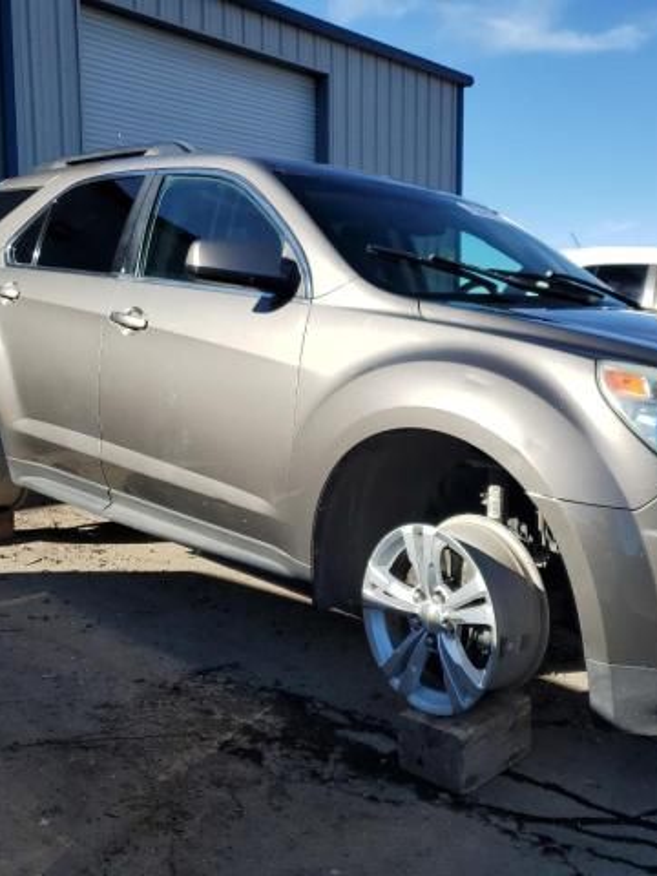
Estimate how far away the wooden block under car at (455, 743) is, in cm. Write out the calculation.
Endpoints: (398, 758), (531, 736)
Physical size ≈ 37.0 cm
Apparent size = √((531 - 398)² + (758 - 736)²) = 135 px
Focal length ≈ 950 px
Distance = focal length × physical size / apparent size = 950 × 37.0 / 135 = 260.4 cm
